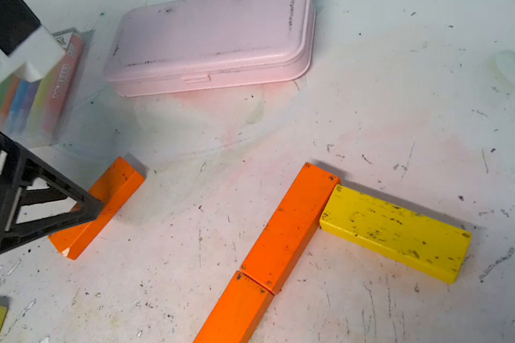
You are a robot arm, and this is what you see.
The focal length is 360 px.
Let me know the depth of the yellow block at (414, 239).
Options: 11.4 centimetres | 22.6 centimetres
22.6 centimetres
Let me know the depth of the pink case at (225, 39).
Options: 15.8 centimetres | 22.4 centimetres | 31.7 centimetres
31.7 centimetres
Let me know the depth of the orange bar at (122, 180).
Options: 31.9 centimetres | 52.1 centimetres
31.9 centimetres
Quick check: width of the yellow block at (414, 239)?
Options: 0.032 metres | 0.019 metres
0.032 metres
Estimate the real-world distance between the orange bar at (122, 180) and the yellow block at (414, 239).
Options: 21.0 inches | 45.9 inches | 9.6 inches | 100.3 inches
9.6 inches
